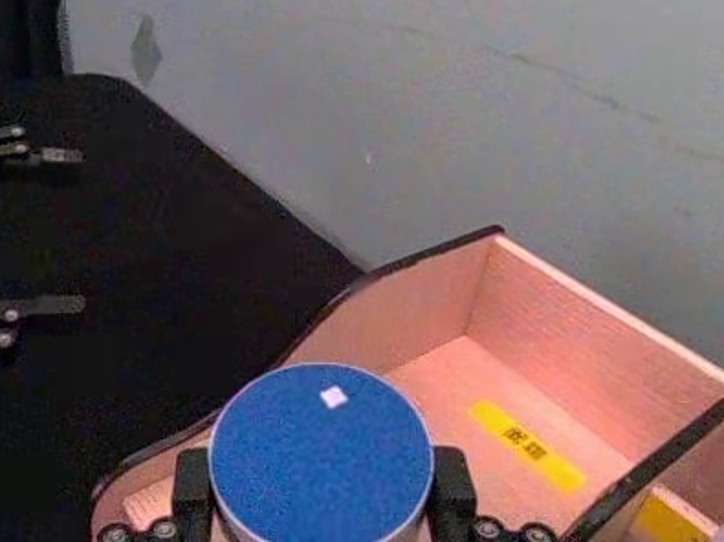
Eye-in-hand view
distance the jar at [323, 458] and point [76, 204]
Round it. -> 45cm
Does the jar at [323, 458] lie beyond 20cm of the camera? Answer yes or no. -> No
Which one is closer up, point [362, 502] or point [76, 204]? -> Point [362, 502]
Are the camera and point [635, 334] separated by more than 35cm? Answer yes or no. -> No
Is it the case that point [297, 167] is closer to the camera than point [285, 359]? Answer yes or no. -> No
